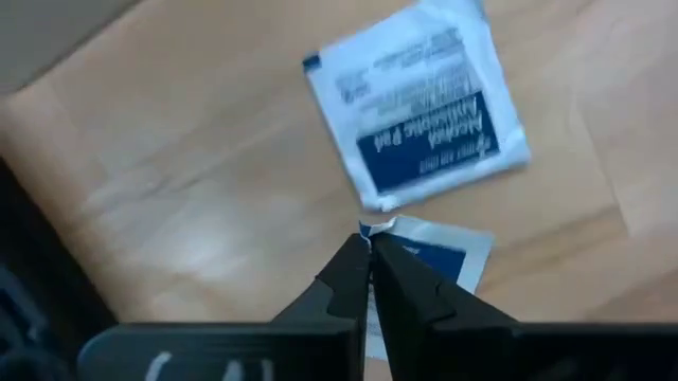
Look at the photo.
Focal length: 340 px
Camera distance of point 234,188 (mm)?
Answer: 108 millimeters
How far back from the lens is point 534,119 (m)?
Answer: 0.091 meters
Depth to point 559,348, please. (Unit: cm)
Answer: 3.6 centimeters
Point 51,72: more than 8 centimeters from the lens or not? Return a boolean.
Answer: true
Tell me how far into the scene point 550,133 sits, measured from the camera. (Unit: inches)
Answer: 3.6 inches
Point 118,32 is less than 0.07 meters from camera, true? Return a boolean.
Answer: false
